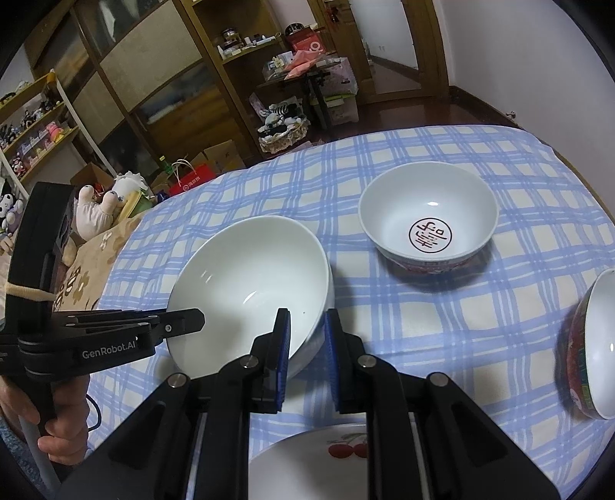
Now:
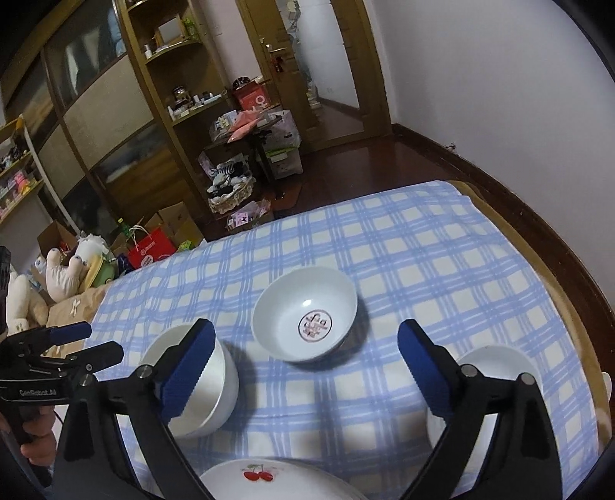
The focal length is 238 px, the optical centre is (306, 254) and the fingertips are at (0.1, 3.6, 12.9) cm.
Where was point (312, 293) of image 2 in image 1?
[428, 196]
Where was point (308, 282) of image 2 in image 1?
[423, 182]
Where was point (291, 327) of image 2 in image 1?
[401, 234]
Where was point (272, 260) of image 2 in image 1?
[361, 168]
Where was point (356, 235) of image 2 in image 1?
[455, 154]
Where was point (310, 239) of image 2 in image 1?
[405, 151]
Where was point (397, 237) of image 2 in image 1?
[498, 162]
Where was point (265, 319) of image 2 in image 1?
[371, 218]
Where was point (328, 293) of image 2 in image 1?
[450, 196]
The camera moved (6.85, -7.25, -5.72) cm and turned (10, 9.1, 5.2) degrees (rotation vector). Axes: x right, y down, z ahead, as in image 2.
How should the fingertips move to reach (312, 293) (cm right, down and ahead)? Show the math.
Same point in image 1: (428, 196)
Lens distortion: too large to triangulate
Estimated depth ≈ 28.1 cm
Right of the camera = (x − centre x) × depth / focal length = (312 − 306) × 28.1 / 238 = 0.7 cm
Down from the camera = (y − centre y) × depth / focal length = (293 − 254) × 28.1 / 238 = 4.6 cm
Offset = (right, down, depth) − fingertips = (0.7, 4.6, 28.1) − (0.1, 3.6, 12.9) = (0.6, 1.0, 15.2) cm
Would closing now pinch that exact spot? no
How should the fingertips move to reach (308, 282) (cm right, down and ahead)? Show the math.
Same point in image 1: (423, 182)
Lens distortion: too large to triangulate
Estimated depth ≈ 27.7 cm
Right of the camera = (x − centre x) × depth / focal length = (308 − 306) × 27.7 / 238 = 0.2 cm
Down from the camera = (y − centre y) × depth / focal length = (282 − 254) × 27.7 / 238 = 3.3 cm
Offset = (right, down, depth) − fingertips = (0.2, 3.3, 27.7) − (0.1, 3.6, 12.9) = (0.1, -0.3, 14.8) cm
Would closing now pinch that exact spot? no
